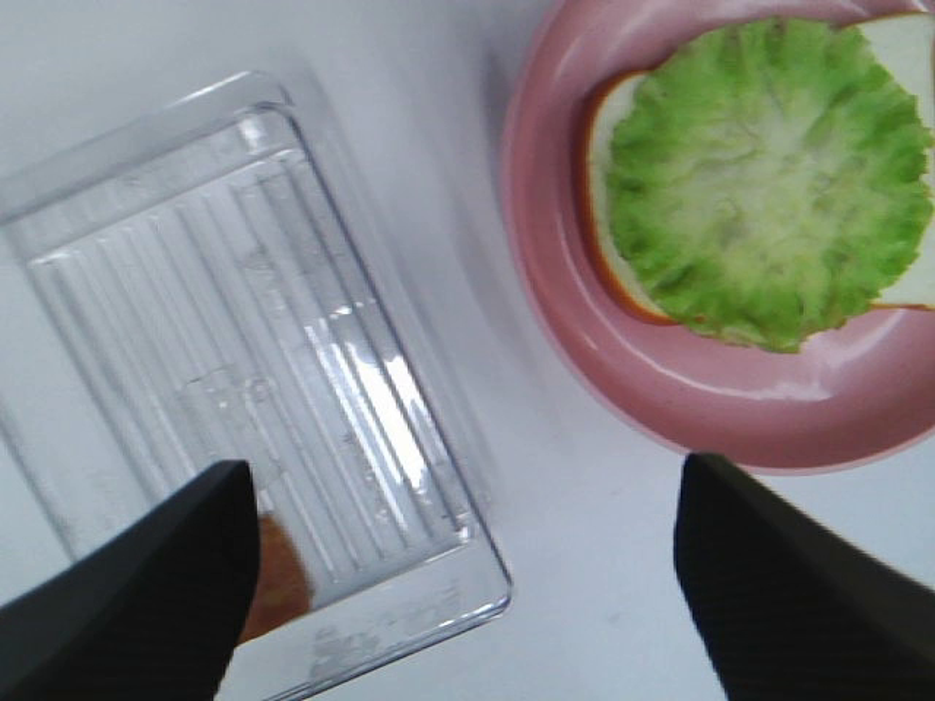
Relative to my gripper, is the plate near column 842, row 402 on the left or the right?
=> right
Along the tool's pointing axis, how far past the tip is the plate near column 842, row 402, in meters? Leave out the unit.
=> 0.153
